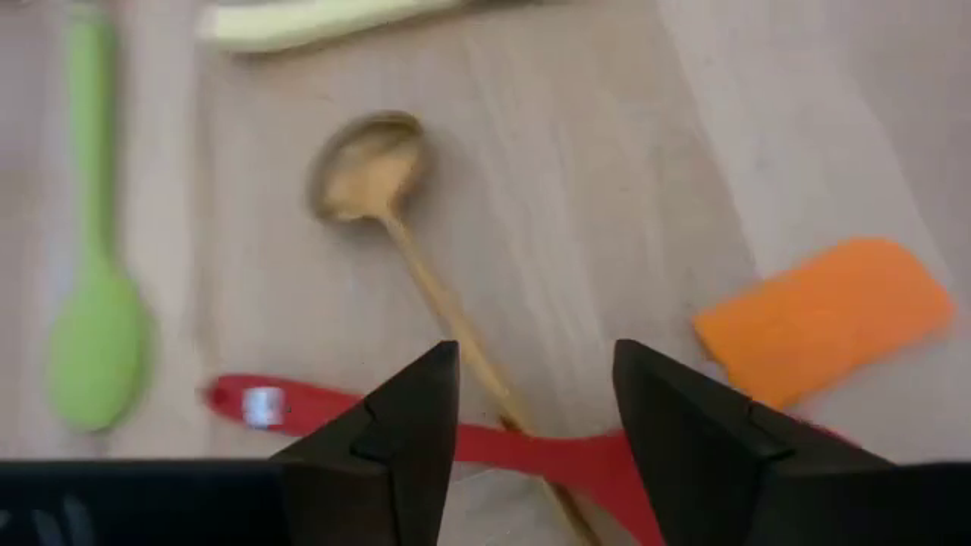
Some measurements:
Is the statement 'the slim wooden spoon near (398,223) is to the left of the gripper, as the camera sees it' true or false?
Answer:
True
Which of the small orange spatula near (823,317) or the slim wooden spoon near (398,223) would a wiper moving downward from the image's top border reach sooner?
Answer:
The slim wooden spoon
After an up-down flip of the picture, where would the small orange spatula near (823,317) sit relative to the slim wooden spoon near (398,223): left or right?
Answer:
Right
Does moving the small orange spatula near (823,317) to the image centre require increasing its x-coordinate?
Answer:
No
